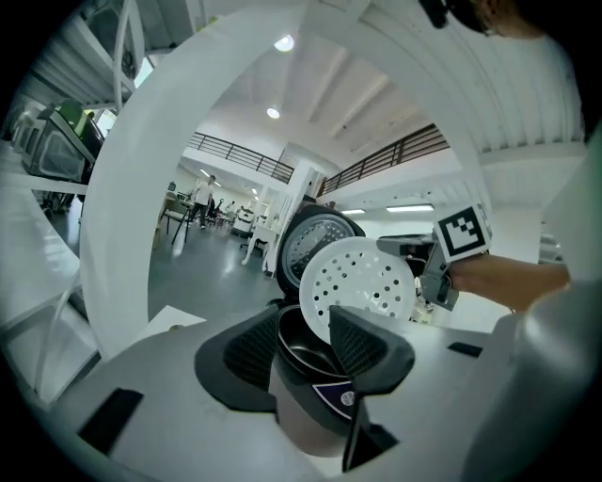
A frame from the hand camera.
Prompt: What's the front-to-back distance from the whole disc at x=362, y=282 to the surface at x=193, y=249, relative to the camera? (Unit: m) Return JSON.
Response: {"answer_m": 1.92}

Prompt: Would the surface at x=344, y=358 be farther from the viewpoint than the surface at x=224, y=153? Return JSON.
Response: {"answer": false}

Prompt: Which is farther away in this picture, the surface at x=410, y=143 or the surface at x=317, y=148? Return JSON.
Response: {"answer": "surface at x=317, y=148"}

